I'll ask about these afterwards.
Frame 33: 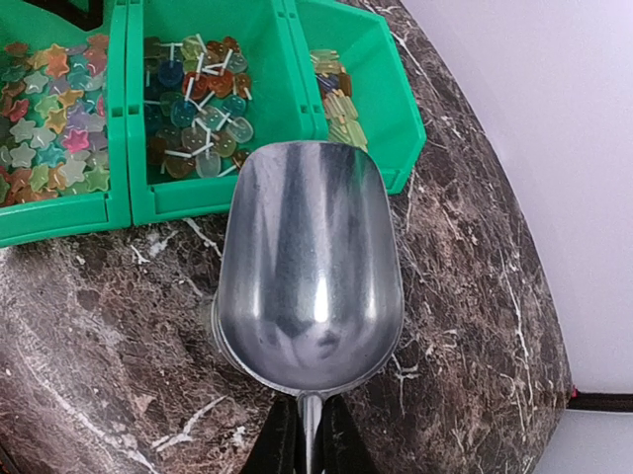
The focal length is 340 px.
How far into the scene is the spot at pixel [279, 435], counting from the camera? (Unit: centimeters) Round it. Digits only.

7

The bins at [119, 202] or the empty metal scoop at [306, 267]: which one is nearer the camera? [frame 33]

empty metal scoop

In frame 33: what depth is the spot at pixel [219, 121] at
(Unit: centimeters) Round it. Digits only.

26

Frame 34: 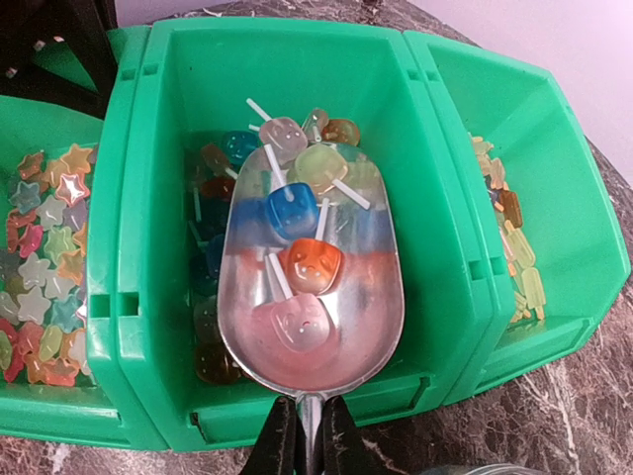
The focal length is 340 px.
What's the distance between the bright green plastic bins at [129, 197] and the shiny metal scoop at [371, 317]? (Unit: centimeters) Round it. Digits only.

8

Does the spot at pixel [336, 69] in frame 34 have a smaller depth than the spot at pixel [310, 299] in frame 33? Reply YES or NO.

NO

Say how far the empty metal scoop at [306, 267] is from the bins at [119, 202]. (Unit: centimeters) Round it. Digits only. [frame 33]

14

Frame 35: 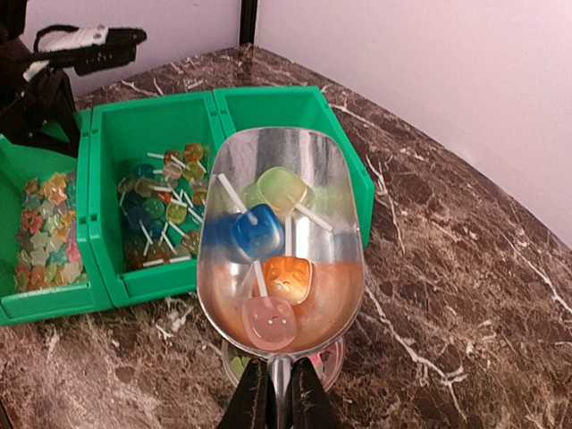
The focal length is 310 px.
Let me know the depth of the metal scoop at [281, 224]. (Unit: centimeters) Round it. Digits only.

12

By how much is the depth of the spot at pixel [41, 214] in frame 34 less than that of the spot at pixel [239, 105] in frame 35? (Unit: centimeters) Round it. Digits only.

15

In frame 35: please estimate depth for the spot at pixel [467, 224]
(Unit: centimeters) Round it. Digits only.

37

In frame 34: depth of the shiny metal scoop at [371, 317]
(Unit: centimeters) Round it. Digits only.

10

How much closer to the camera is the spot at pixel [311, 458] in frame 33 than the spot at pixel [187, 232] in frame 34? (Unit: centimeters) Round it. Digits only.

9

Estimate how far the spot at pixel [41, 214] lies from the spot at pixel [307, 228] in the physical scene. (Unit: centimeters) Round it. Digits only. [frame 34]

16

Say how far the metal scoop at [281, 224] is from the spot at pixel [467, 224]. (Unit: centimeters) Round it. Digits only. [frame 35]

36

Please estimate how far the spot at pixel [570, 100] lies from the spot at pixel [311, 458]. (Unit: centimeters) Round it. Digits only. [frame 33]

56

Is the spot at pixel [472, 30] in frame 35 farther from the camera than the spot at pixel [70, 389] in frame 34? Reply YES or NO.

YES

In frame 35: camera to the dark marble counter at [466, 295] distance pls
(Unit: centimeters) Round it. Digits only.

30

